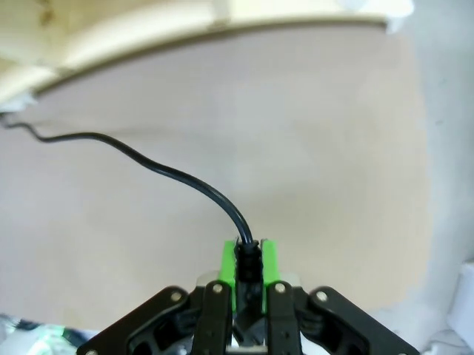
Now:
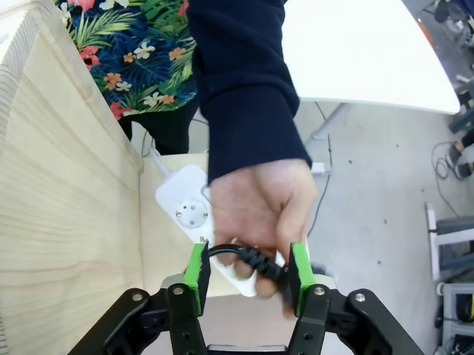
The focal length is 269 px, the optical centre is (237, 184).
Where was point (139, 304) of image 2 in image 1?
on the gripper
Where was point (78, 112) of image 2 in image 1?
out of view
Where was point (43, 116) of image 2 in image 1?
out of view
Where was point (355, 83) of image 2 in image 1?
out of view
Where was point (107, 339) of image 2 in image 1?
on the gripper
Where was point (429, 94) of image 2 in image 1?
out of view
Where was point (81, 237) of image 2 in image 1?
out of view
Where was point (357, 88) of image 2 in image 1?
out of view
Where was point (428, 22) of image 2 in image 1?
out of view
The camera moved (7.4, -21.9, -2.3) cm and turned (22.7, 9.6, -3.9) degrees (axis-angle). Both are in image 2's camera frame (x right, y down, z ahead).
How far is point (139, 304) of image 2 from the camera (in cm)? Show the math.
In image 1: it moves with the camera, so can't triangulate
Depth by eye ≈ 9.1 cm
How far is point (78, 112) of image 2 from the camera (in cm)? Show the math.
In image 1: out of view, so can't triangulate
Depth by eye ≈ 16.5 cm
